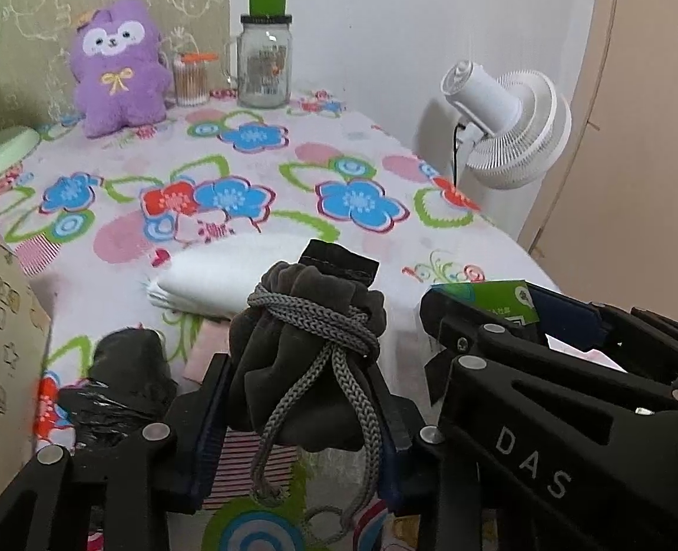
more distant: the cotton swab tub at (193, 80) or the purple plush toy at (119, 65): cotton swab tub
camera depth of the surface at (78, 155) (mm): 343
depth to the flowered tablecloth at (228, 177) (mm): 324
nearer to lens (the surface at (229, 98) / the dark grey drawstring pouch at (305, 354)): dark grey drawstring pouch at (305, 354)
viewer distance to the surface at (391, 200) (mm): 328
